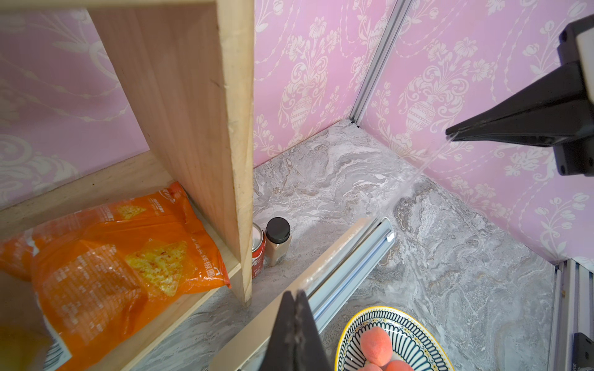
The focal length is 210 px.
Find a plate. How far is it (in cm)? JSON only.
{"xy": [415, 347], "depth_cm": 37.1}
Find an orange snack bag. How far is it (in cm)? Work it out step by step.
Location: (135, 254)
Edges: (98, 207), (139, 329)
Size in pixels = √((139 − 98)² + (329 − 207)²) = 129 px
Real size ≈ 9.5 cm
Depth = focal length × real size ÷ size in pixels = 210 × 9.5 ÷ 129 = 15.5 cm
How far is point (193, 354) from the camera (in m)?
0.328
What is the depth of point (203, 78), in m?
0.087
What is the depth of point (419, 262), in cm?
48.7
